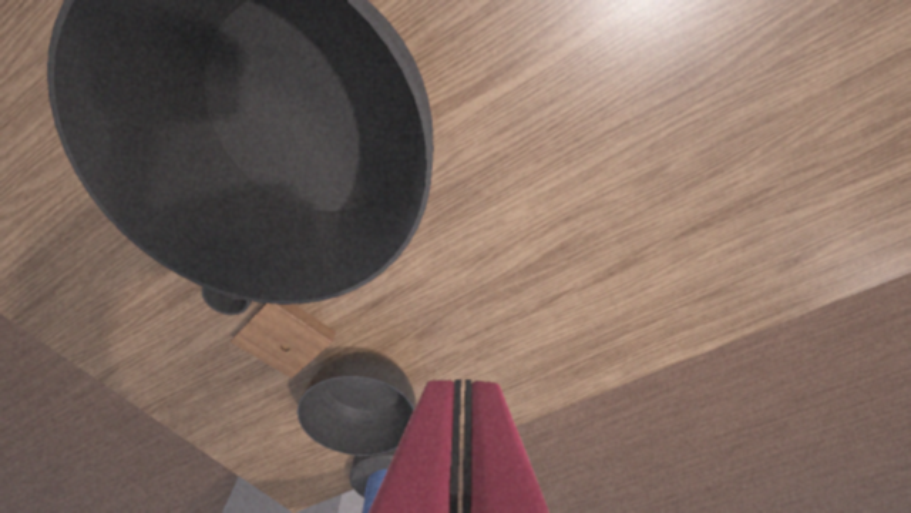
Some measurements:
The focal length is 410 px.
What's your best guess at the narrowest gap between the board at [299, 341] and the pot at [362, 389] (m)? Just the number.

0.01

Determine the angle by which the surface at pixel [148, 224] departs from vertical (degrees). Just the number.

0

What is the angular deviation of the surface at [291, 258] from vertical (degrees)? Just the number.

3

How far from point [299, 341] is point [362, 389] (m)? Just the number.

0.08

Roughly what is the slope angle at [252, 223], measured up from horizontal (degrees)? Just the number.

83

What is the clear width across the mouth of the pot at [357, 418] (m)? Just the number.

0.10

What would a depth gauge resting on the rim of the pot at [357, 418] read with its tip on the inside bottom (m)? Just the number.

0.04

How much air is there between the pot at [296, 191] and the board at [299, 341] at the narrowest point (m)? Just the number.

0.08

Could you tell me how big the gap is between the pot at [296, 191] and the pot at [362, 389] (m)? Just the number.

0.12

